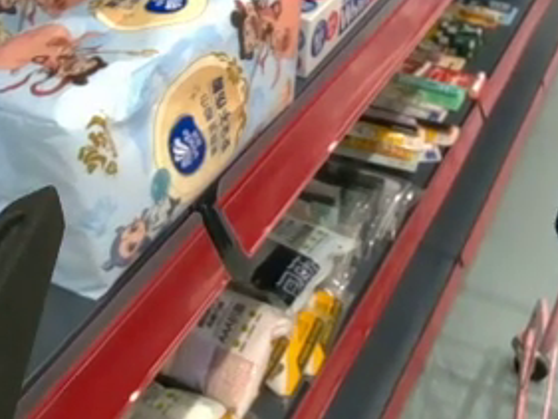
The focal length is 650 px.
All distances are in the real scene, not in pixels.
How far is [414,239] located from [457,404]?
49.0 centimetres

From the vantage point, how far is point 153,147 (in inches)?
11.68

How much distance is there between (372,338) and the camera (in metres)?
1.224

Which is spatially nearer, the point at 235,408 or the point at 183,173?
the point at 183,173

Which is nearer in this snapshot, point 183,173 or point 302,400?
point 183,173

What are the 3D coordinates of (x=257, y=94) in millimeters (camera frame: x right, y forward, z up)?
(-13, 366, 63)

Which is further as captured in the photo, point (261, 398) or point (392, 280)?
point (392, 280)

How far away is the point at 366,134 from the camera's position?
106.3 centimetres

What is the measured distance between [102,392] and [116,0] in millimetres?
187

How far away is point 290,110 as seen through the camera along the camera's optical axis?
42.7 cm

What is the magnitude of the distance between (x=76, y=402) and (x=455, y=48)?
1170 millimetres

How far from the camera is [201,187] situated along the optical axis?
13.53 inches

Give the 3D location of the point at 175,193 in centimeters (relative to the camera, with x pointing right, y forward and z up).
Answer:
(-5.1, 32.0, 0.7)

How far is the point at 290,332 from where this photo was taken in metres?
0.735

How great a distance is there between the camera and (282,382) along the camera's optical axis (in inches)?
29.00

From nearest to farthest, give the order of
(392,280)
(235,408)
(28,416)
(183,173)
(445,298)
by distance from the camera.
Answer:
1. (28,416)
2. (183,173)
3. (235,408)
4. (392,280)
5. (445,298)

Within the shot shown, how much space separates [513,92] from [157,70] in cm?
166.5

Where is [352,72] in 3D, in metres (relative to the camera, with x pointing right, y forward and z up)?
(0.054, 0.491, 0.101)

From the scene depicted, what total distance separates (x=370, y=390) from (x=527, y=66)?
3.789ft

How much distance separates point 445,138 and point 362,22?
58.9 cm

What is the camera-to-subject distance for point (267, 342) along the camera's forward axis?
0.714m

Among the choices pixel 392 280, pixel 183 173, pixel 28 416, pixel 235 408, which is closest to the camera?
pixel 28 416

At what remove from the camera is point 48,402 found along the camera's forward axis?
27.6cm
